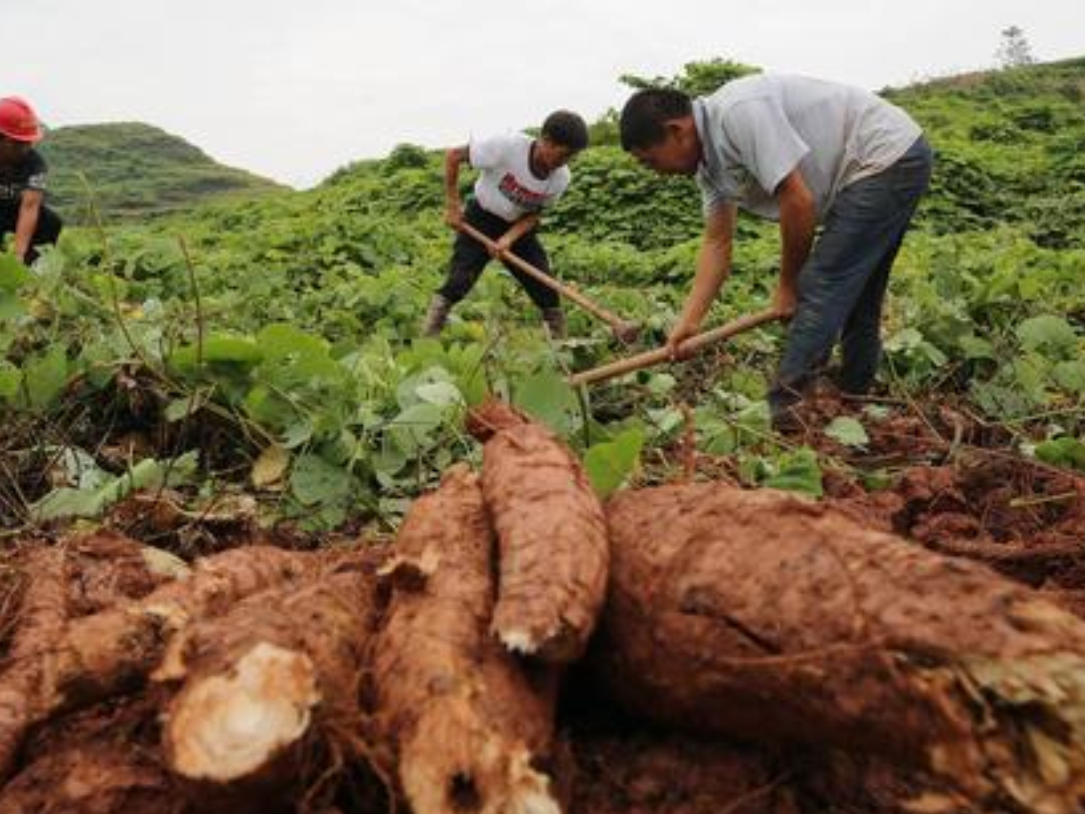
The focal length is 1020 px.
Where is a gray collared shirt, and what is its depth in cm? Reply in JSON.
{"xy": [794, 139], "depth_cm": 308.6}
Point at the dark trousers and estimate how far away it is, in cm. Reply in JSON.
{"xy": [852, 279], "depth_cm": 316.5}
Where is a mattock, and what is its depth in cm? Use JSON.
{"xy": [667, 348], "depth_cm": 330.6}
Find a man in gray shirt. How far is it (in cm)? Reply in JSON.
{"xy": [805, 194], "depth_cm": 308.1}
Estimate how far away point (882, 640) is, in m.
1.15
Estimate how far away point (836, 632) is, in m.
1.18
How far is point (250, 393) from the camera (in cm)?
215.6
